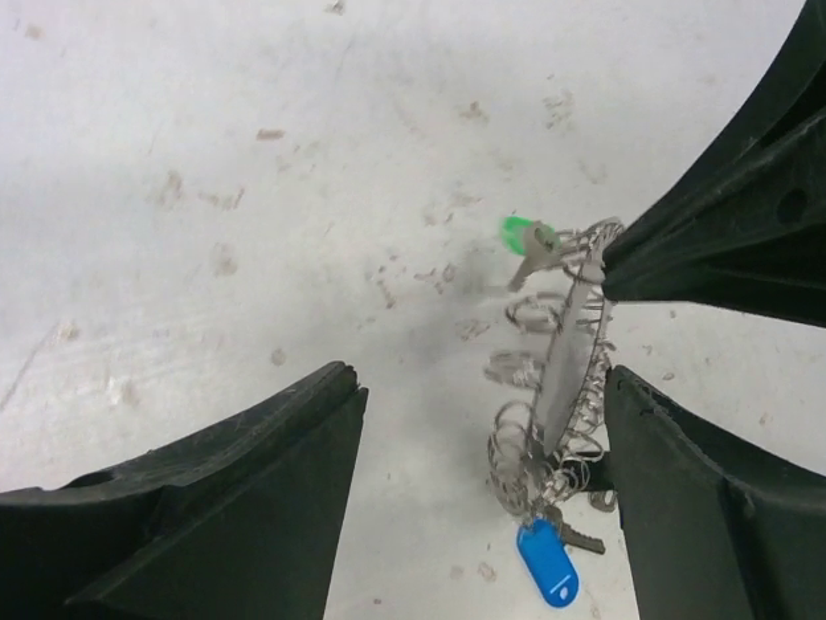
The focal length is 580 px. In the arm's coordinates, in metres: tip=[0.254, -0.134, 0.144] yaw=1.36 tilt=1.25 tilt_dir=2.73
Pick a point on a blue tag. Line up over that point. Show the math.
Blue tag: at (538, 541)
Where the gripper would land: (331, 422)
Error right in the picture ≈ 0.111 m
Error up in the picture ≈ -0.054 m
Picture right, in the arm's axes = (cos(yaw), sin(yaw)) = (cos(1.36), sin(1.36)) = (0.209, 0.978)
Picture up, in the arm's axes = (-sin(yaw), cos(yaw)) = (-0.978, 0.209)
Move = error right · picture right + error up · picture up = 0.111 · (0.209, 0.978) + (-0.054) · (-0.978, 0.209) = (0.076, 0.097) m
Target = tip + move = (0.254, -0.134) + (0.076, 0.097) = (0.330, -0.037) m
Distance to move = √(0.076² + 0.097²) = 0.123 m
Already lined up (within 0.02 m)? 0.123 ≥ 0.02, so no
